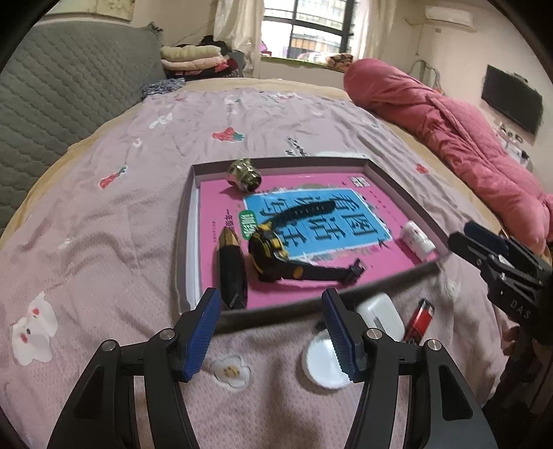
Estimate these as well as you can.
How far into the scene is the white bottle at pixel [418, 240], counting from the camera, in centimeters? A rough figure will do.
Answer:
Approximately 21 cm.
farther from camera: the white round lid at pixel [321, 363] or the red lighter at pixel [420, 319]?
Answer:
The red lighter.
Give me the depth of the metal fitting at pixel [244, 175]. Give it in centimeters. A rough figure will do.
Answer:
Approximately 26 cm.
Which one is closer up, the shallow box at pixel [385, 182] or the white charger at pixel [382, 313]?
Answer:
The white charger.
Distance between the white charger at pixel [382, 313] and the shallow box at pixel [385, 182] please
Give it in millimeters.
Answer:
Approximately 238 mm.
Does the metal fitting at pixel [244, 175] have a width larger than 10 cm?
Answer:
No.
